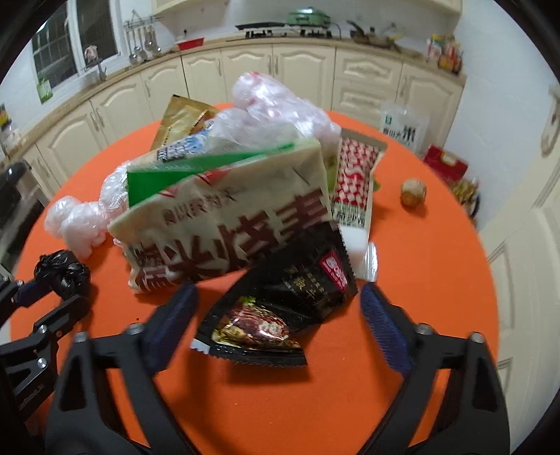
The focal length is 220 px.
What's the camera's distance to pixel x=144, y=81 (cm)?

That's 103.5 centimetres.

Which of pixel x=206, y=328 and pixel x=337, y=54 is at the front, depth-wise?

Pixel x=206, y=328 is the nearer one.

camera to pixel x=224, y=73 distance pls
Report lengths in cm.

126.0 centimetres, roughly.

What's the distance from my viewpoint to pixel x=175, y=276 (cm)?

10.0 centimetres, roughly.

How far away from the viewer does pixel x=106, y=143 sit (cm)?

96.7 centimetres, roughly.

Estimate the distance between the camera and pixel x=145, y=115. Report lengths in cm.

Approximately 118.5 centimetres.

